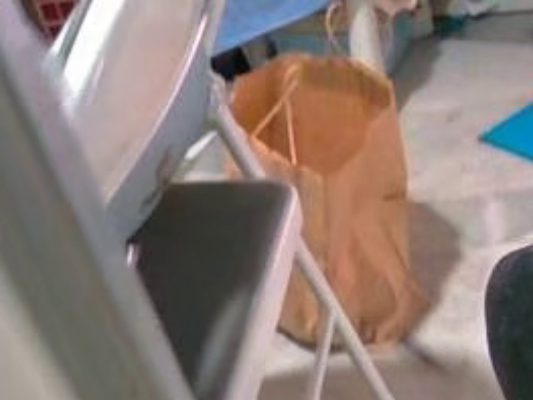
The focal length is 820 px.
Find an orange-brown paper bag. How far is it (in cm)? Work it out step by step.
Location: (319, 114)
Edge pixels: (288, 55), (423, 303)
Size in pixels = sqrt((423 - 288)**2 + (303 - 55)**2) = 282 px
Real size ~ 38.9 cm
Distance from the camera = focal length * real size / size in pixels = 820 * 38.9 / 282 = 113.1 cm
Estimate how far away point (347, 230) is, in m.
1.024
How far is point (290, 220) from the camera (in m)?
0.799
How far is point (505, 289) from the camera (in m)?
0.102
